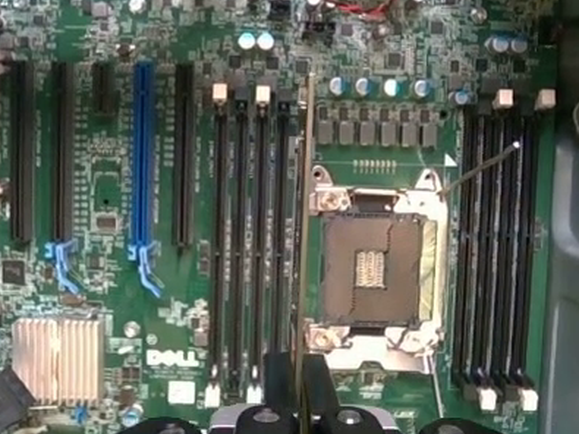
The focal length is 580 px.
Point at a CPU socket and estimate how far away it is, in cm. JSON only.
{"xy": [374, 269], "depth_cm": 29.5}
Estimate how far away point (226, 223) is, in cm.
29.4
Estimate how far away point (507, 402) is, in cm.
28.4
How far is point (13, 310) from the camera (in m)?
0.30
